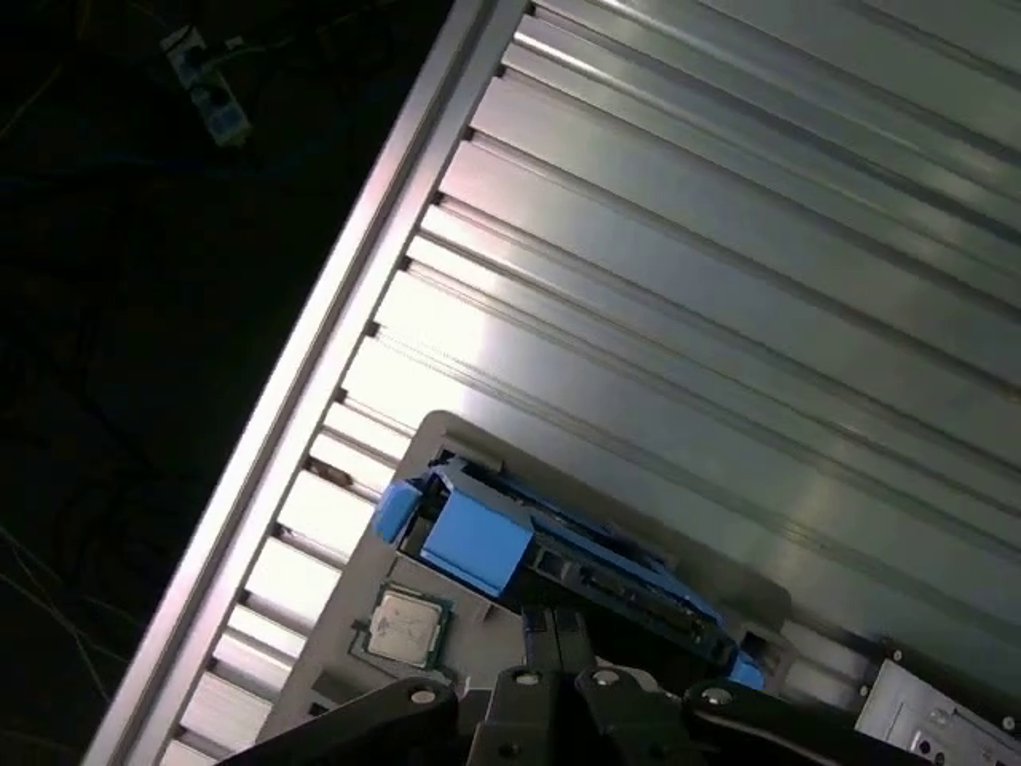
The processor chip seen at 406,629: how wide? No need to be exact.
about 4cm
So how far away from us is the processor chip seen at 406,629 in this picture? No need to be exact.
about 32cm
